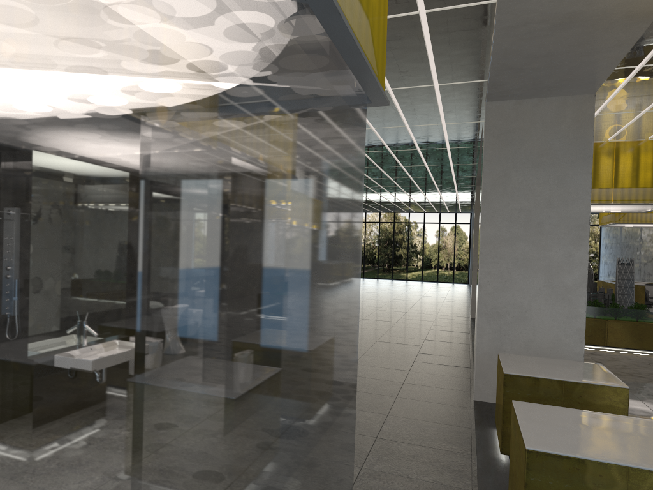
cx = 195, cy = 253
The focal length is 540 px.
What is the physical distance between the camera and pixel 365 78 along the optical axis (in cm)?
378

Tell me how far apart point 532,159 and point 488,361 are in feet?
11.9

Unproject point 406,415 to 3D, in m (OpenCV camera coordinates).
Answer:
(3.43, 2.62, 8.81)

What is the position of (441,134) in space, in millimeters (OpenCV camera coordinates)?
(6851, -3289, 15049)

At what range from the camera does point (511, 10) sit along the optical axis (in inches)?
237

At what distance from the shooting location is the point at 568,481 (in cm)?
416

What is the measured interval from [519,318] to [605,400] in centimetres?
320

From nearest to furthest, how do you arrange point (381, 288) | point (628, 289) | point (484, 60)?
point (484, 60), point (628, 289), point (381, 288)

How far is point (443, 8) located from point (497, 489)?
6.05m

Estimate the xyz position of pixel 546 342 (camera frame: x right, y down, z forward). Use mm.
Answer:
(6036, 1527, 9343)

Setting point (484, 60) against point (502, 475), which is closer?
point (502, 475)

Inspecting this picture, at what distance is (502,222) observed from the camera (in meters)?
9.63

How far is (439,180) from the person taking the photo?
978 inches

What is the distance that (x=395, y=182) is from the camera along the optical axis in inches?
1027

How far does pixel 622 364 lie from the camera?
13533 mm

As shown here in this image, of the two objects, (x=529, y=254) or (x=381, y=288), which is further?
(x=381, y=288)

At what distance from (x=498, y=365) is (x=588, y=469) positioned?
170 inches

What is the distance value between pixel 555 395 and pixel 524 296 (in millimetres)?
3229

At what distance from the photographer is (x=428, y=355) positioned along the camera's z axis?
45.5ft

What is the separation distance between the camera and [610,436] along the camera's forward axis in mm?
4597

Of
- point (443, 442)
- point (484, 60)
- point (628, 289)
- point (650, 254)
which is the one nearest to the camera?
point (443, 442)

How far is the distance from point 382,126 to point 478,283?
592 cm

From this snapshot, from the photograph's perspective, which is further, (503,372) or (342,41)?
(503,372)
